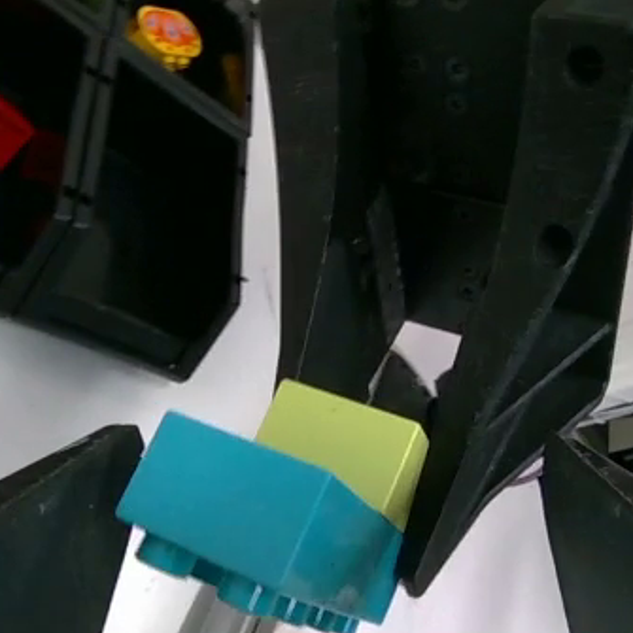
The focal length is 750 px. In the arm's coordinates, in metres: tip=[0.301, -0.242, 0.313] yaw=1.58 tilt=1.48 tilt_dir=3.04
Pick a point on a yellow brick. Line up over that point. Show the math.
Yellow brick: pixel (373, 448)
Where the gripper would land: (336, 448)
Gap right in the picture ≈ 0.004 m
Gap up in the picture ≈ -0.001 m
Picture right, in the arm's axes = (cos(yaw), sin(yaw)) = (cos(1.58), sin(1.58)) = (-0.009, 1.000)
Picture up, in the arm's axes = (-sin(yaw), cos(yaw)) = (-1.000, -0.009)
Move = gap right * picture right + gap up * picture up = 0.004 * (-0.009, 1.000) + (-0.001) * (-1.000, -0.009) = (0.001, 0.004) m
Goal = tip + move = (0.301, -0.242) + (0.001, 0.004) = (0.302, -0.238) m
Length of the move = sqrt(0.001^2 + 0.004^2) = 0.004 m
Lined up to begin with (within 0.02 m)? 0.004 < 0.02, so yes
